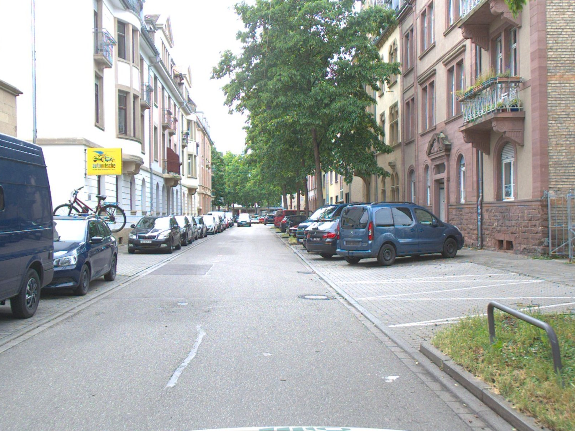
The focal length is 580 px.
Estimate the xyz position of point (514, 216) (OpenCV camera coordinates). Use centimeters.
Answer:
(741, 4, 1913)

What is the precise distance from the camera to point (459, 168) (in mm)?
24152

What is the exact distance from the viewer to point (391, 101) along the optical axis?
35.6 meters

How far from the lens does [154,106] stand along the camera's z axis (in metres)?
38.3

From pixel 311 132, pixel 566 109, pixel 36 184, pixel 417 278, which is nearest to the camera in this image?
pixel 36 184

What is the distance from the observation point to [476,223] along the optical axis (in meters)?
21.9

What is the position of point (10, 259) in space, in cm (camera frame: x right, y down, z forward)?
(-371, 56, 769)

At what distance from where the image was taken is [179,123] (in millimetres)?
51380

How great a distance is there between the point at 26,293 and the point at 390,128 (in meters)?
30.1

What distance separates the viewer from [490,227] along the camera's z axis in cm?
2104

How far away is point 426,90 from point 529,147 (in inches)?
444

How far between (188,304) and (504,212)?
43.6 feet

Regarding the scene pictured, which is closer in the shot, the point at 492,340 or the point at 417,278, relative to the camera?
the point at 492,340

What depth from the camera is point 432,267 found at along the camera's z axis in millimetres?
16519

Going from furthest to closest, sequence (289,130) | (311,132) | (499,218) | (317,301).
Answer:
(289,130), (311,132), (499,218), (317,301)

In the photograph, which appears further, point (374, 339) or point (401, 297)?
point (401, 297)

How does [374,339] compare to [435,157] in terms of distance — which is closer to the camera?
[374,339]

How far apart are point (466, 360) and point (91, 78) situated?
21.5 metres

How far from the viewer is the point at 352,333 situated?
7837mm

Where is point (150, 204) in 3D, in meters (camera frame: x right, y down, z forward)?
(-8.61, -0.65, 36.19)

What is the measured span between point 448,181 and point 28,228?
19702 millimetres

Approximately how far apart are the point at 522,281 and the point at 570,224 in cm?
406

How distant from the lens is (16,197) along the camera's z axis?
796 cm
